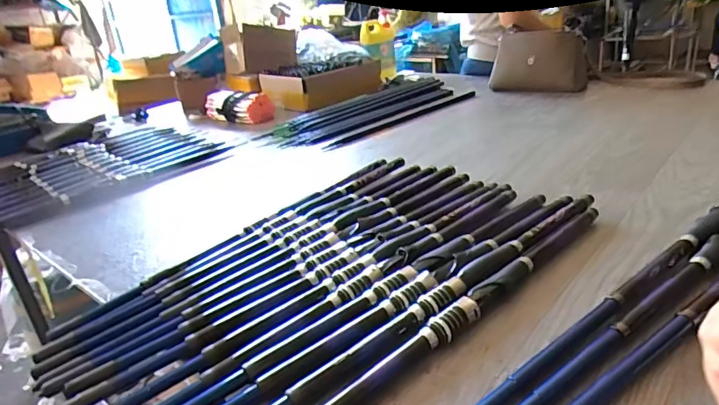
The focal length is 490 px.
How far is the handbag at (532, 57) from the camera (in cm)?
147.8
